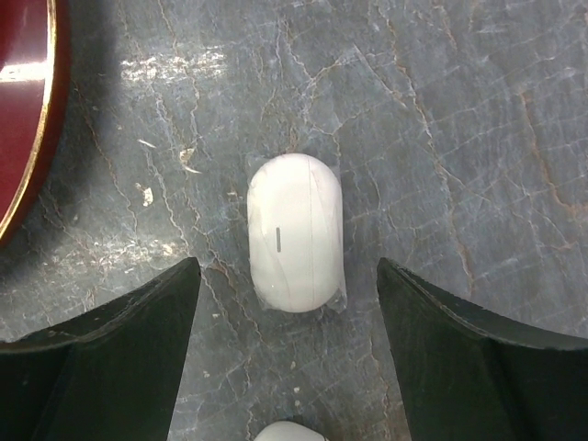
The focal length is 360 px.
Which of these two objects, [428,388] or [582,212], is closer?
[428,388]

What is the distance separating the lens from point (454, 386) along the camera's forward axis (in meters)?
0.08

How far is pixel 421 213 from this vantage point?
170mm

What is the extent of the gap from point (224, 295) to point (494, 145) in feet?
0.48

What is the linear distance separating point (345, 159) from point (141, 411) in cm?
12.3

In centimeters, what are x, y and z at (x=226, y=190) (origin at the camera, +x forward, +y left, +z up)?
(16.2, 3.0, 1.4)

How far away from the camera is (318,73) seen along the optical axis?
0.16 m

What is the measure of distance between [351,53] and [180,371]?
0.15 metres

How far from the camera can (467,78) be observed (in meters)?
0.16

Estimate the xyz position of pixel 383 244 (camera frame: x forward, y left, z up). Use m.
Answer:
(0.171, -0.043, -0.011)

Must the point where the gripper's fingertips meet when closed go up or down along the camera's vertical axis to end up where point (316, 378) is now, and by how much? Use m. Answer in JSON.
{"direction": "down", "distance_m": 0.057}

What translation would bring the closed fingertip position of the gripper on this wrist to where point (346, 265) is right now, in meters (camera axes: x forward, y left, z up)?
(0.022, -0.028, 0.000)

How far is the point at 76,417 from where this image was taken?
6.5 centimetres

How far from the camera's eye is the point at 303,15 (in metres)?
0.15

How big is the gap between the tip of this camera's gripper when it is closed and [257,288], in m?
0.01

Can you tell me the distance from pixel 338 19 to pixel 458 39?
56 millimetres

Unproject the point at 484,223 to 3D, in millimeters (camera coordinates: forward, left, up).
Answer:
(173, -93, -1)

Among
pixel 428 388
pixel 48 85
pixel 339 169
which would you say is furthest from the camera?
pixel 339 169

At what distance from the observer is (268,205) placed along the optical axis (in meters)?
0.14

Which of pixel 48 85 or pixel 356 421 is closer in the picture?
pixel 48 85

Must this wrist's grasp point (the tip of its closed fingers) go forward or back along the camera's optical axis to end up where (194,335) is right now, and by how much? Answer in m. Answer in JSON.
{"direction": "forward", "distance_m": 0.021}

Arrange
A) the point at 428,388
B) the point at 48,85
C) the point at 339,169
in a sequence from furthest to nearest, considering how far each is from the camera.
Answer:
the point at 339,169, the point at 48,85, the point at 428,388

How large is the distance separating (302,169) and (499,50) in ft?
0.36

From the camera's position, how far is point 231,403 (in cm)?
17.6

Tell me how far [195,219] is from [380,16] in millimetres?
122

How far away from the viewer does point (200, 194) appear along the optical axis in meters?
0.16

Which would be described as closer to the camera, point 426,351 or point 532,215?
point 426,351
